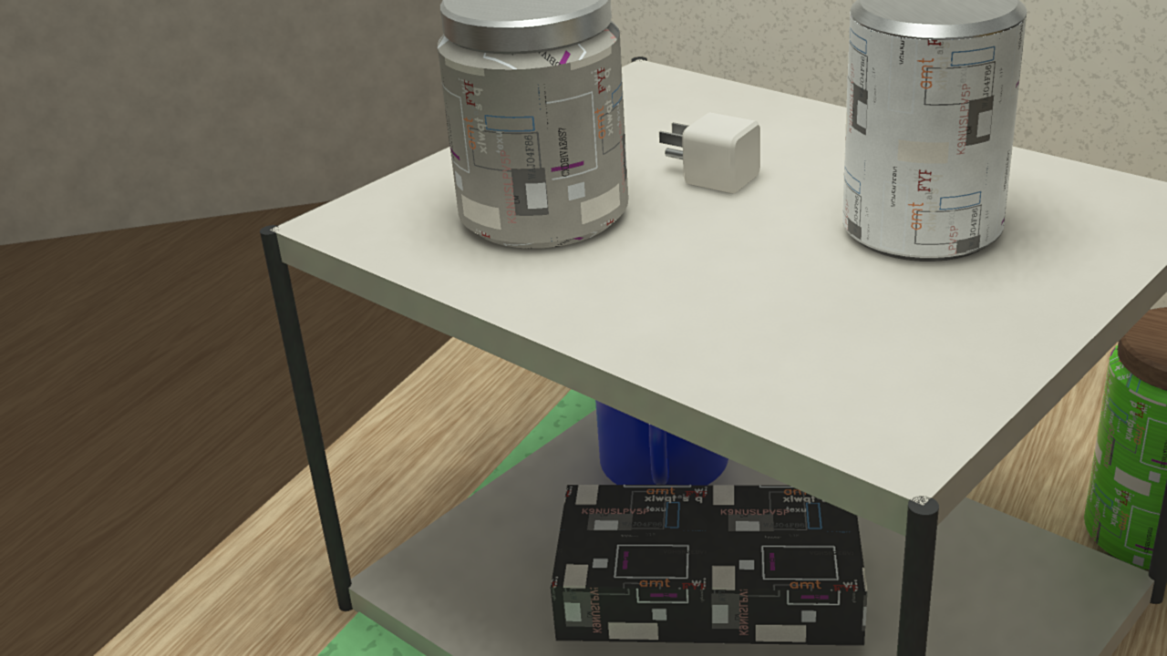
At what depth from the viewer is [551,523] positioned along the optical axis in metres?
0.84

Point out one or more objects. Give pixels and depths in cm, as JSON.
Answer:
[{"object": "can", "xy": [930, 124], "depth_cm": 56.9}, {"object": "box", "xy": [707, 567], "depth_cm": 73.2}]

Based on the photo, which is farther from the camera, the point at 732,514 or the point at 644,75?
the point at 644,75

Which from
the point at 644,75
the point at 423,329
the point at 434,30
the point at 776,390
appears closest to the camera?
the point at 776,390

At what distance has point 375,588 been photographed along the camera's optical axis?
0.80 meters

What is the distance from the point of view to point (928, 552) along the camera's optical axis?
463mm

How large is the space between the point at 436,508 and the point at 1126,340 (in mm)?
437

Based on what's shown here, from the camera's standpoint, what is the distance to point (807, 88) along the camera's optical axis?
106.9cm

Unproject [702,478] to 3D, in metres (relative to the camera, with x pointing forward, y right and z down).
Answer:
(0.854, 0.076, 0.096)

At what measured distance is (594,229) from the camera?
25.19 inches

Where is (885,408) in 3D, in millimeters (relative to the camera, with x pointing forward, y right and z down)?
(510, 115, 31)

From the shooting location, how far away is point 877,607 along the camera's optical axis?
0.75m

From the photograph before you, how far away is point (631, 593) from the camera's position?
2.375 ft

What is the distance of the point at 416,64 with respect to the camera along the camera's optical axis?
325.3 cm

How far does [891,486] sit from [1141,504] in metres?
0.37

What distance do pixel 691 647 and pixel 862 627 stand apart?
0.09m

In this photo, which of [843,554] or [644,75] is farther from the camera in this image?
[644,75]

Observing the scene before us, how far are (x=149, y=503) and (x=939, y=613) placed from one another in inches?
73.73
